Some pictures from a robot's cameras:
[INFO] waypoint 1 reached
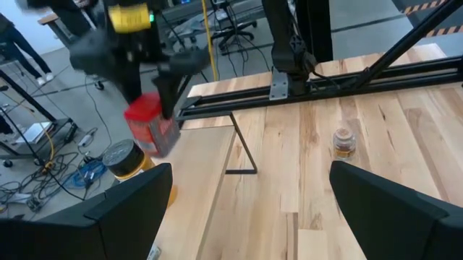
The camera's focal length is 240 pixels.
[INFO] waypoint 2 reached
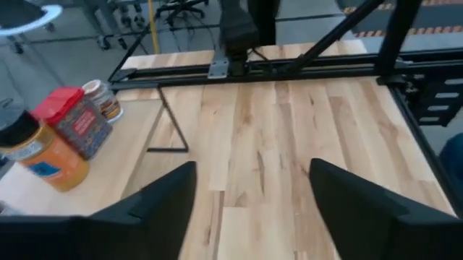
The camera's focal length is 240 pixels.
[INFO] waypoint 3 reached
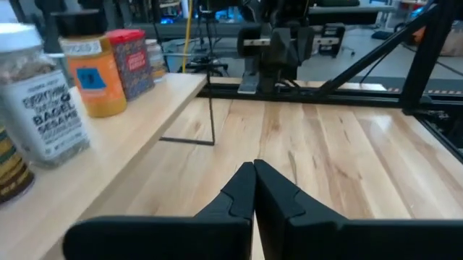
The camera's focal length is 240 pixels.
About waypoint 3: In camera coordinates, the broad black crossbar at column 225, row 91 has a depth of 2.3 feet.
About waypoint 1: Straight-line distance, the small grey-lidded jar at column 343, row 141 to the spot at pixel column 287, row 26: 0.9 feet.
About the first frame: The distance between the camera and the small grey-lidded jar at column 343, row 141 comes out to 1.5 feet.
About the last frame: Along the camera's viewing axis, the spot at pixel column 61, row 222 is 0.5 feet out.
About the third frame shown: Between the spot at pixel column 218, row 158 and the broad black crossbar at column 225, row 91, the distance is 1.0 feet.
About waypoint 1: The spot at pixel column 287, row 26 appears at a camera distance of 1.7 feet.
